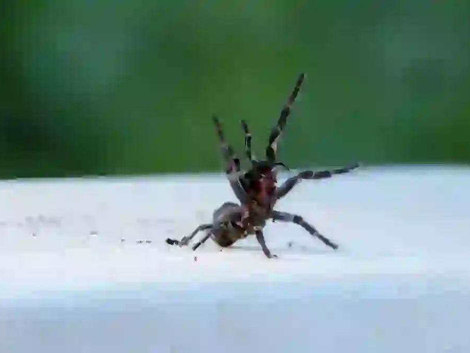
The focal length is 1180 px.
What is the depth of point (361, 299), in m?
0.215
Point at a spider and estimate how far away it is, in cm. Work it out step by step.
Location: (256, 191)
Opposite edges: (222, 247), (303, 73)
Size in the image = sqrt((303 - 222)^2 + (247 - 73)^2) = 192 px
True size ≈ 4.8 cm
Depth = focal length * true size / size in the image = 1180 * 4.8 / 192 = 29.5 cm
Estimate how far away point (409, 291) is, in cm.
21.6
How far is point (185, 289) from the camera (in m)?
0.213
